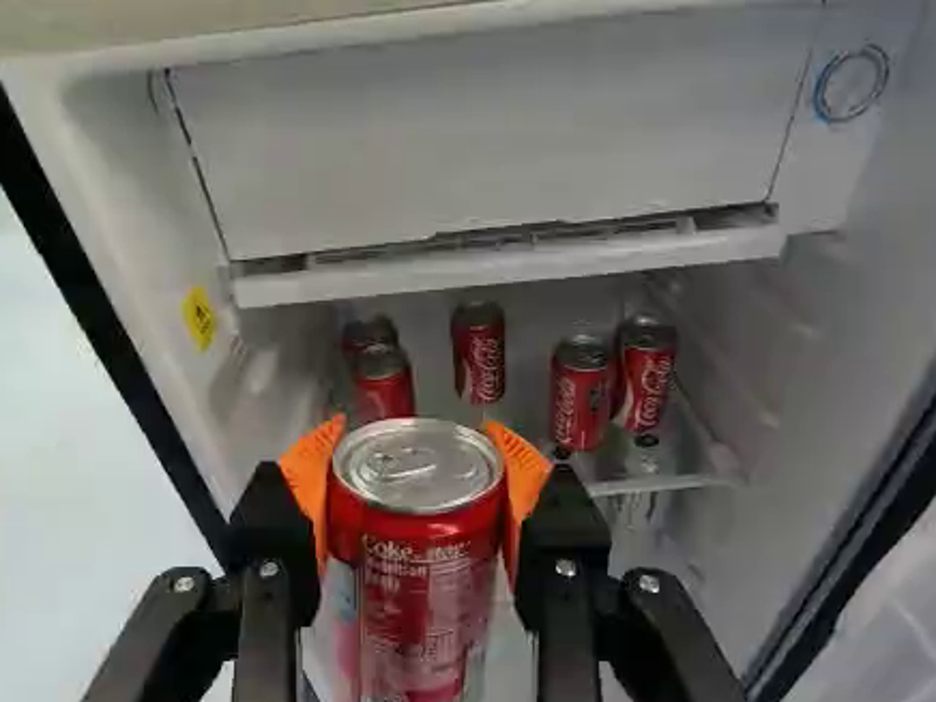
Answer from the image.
**Estimate how far from the lens the red soda can at pixel x=580, y=368 is.**
Maybe 47.3 cm.

**Estimate the red soda can at pixel x=580, y=368's real width, not how big it looks in the image.**
About 5.3 cm.

**Which is closer to the camera if you compare the red drink can at pixel x=647, y=340 and the fridge?**
The fridge is closer.

**How long is it, the red soda can at pixel x=580, y=368?**
That's around 11.5 cm.

